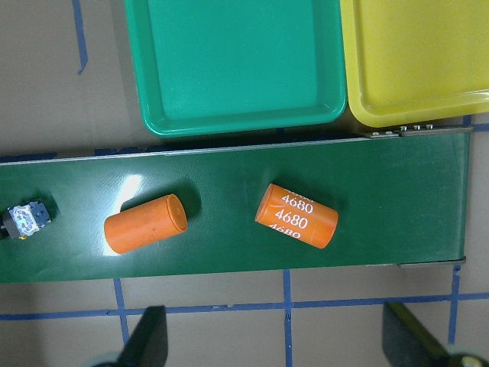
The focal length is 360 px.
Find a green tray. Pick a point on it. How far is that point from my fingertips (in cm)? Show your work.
Where the fingertips would meet: pixel (272, 311), depth: about 16.0 cm
Green tray: pixel (231, 65), depth: about 44.2 cm
Forward = object depth - fingertip depth = 44.2 - 16.0 = 28.2 cm
Right of the fingertips: about -2.9 cm
Down from the fingertips: about -20.5 cm
Distance = sqrt(forward^2 + right^2 + down^2) = sqrt(28.2^2 + (-2.9)^2 + (-20.5)^2) = 35.0 cm
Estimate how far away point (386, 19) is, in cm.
42.6
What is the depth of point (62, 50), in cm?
44.8
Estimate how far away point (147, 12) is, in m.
0.430
